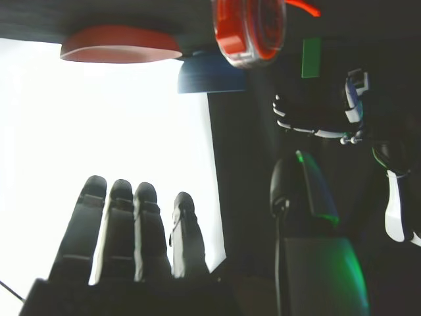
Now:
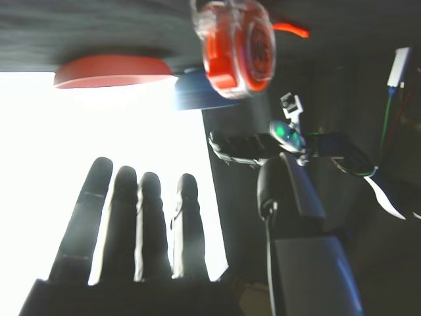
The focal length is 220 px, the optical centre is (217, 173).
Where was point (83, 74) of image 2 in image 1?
[91, 43]
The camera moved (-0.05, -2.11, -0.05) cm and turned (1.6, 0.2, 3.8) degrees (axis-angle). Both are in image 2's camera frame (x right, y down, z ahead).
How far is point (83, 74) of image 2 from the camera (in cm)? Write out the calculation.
In image 1: (91, 43)
Lens distortion: too large to triangulate
Depth ≈ 29.5 cm
